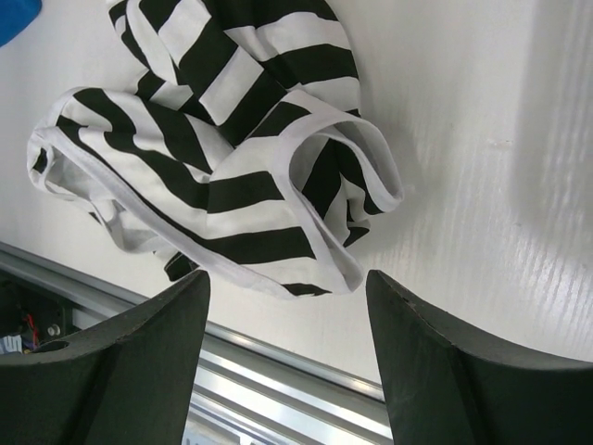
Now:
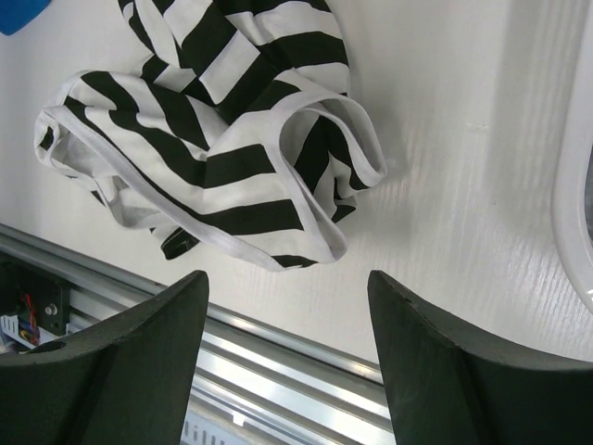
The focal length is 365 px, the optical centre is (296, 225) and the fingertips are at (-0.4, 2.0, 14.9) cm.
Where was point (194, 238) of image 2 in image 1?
[197, 264]
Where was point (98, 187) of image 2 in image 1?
[96, 210]
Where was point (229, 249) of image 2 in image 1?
[235, 279]
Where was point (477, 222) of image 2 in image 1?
[500, 244]
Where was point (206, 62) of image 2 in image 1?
[206, 82]
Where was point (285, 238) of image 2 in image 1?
[295, 266]
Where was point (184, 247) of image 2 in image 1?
[188, 268]
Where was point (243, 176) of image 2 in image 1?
[249, 202]
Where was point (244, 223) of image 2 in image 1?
[251, 251]
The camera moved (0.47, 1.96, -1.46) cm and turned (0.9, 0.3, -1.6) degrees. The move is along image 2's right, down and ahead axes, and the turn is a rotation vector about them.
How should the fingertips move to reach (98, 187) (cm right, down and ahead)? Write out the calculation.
Match in image 1: (96, 210)
Lens distortion: small
With the camera's turn undone = (96, 210) rotated by (-0.9, -0.3, 1.6) degrees = (94, 210)
Parallax in y = 210 - 187 = 23 px
Pixels from centre = 210 - 225 = -15 px
Depth = (focal length · move down - pixels from centre · move ahead) / parallax = (365 · 1.96 - (-15) · (-1.46)) / 23 = (715.4 - 21.9) / 23 = 693.5 / 23 = 30.2 cm
Right of the camera ≈ -16.6 cm
Down from the camera ≈ -3.2 cm
Offset = (right, down, depth) - fingertips = (-16.6, -3.2, 30.2) - (-0.4, 2.0, 14.9) = (-16.2, -5.2, 15.3) cm
Between the fingers? no
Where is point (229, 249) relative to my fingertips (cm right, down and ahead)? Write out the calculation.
Match in image 1: (235, 279)
Lens distortion: small
With the camera's turn undone = (235, 279) rotated by (-0.9, -0.3, 1.6) degrees = (231, 283)
Parallax in y = 283 - 249 = 34 px
Pixels from centre = 283 - 225 = 58 px
Depth = (focal length · move down - pixels from centre · move ahead) / parallax = (365 · 1.96 - 58 · (-1.46)) / 34 = (715.4 - (-84.68)) / 34 = 800.08 / 34 = 23.5 cm
Right of the camera = (x - centre x) · depth / focal length = (229 - 296) · 23.5 / 365 = -4.3 cm
Down from the camera = (y - centre y) · depth / focal length = (249 - 225) · 23.5 / 365 = 1.5 cm
Offset = (right, down, depth) - fingertips = (-4.3, 1.5, 23.5) - (-0.4, 2.0, 14.9) = (-3.9, -0.5, 8.6) cm
Between the fingers? no
